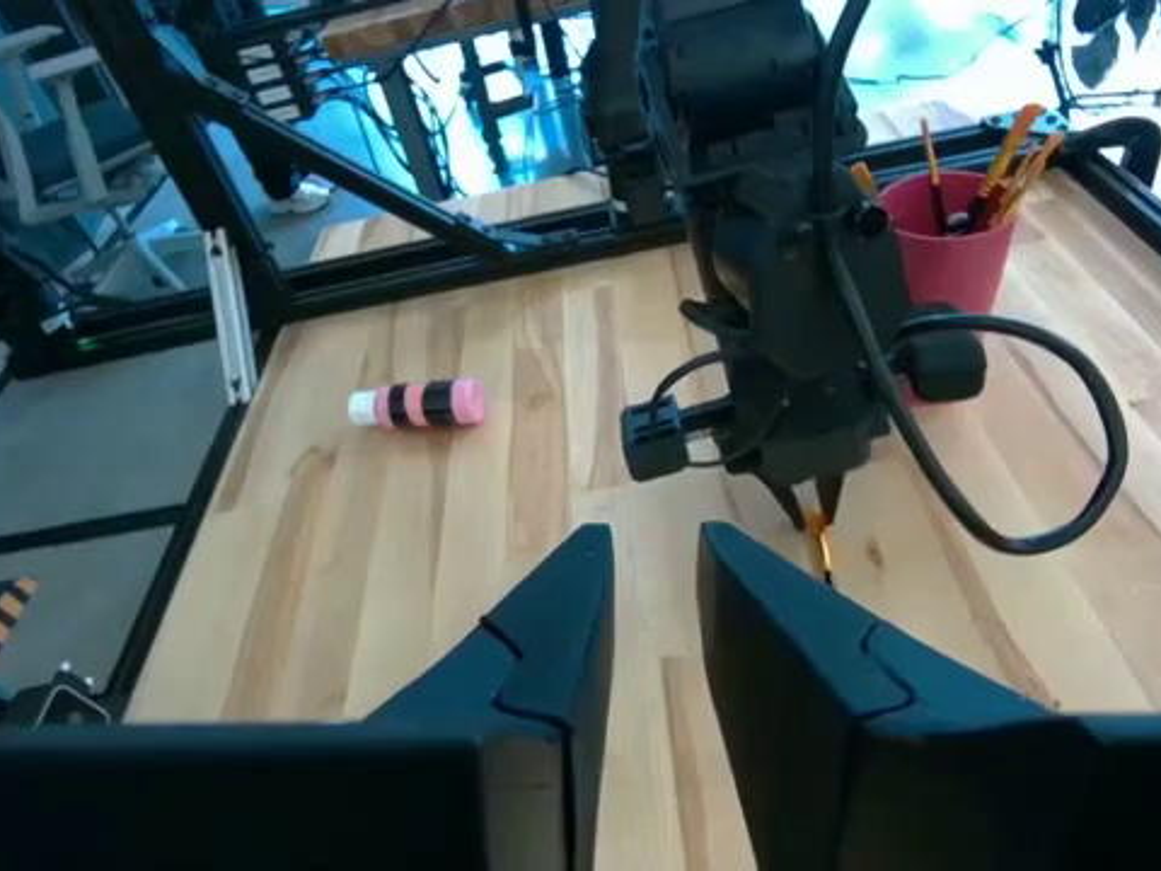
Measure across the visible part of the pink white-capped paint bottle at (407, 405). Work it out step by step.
Physical span ≈ 10.7 cm
Edge pixels: (348, 410), (484, 400)
Apparent span = √((484 - 348)² + (410 - 400)²) = 136 px
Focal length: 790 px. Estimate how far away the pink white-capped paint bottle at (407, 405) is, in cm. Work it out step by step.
Depth = focal length × physical span / apparent span = 790 × 10.7 / 136 = 62.2 cm
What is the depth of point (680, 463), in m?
0.411
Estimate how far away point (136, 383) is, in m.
2.390
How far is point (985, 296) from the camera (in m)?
0.455
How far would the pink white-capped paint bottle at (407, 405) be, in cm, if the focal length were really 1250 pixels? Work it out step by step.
Depth = focal length × physical span / apparent span = 1250 × 10.7 / 136 = 98.3 cm
